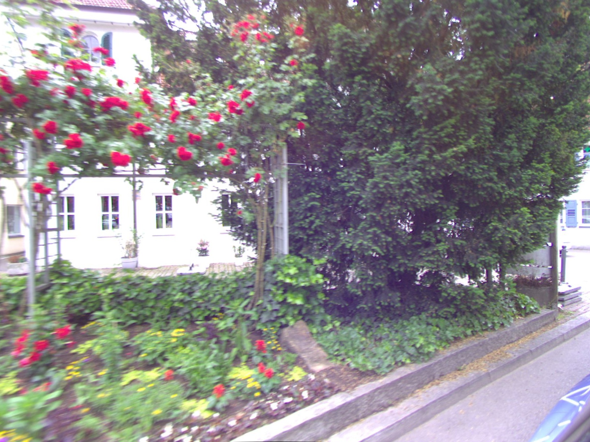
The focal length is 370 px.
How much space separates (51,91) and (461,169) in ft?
11.9

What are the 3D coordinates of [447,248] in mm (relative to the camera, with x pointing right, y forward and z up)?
(1656, 4048, -285)

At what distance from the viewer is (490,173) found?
3.49 meters

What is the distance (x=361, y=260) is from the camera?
4.30m

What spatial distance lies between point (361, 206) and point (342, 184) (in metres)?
0.29

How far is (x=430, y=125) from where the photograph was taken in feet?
11.0

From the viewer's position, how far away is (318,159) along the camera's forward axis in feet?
13.4

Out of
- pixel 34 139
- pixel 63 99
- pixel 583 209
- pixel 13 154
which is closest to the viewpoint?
pixel 63 99

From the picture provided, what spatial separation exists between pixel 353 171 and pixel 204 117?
60.5 inches

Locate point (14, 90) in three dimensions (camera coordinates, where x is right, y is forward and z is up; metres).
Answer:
(-2.36, 2.97, 1.06)

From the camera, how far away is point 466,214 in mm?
4101

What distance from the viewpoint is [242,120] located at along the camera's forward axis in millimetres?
3404

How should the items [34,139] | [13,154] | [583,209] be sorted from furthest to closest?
[583,209] > [13,154] > [34,139]

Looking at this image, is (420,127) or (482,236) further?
(482,236)

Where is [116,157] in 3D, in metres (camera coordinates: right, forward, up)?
(-1.69, 3.41, 0.58)

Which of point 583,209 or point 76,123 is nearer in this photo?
point 76,123

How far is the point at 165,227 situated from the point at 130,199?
4.54 ft

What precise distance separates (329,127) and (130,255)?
963 centimetres

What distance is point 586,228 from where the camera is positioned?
18789 mm

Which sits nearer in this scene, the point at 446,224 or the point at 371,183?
the point at 371,183

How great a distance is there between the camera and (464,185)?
372cm

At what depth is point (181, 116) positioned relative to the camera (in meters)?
3.32

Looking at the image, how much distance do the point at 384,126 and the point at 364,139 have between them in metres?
0.48
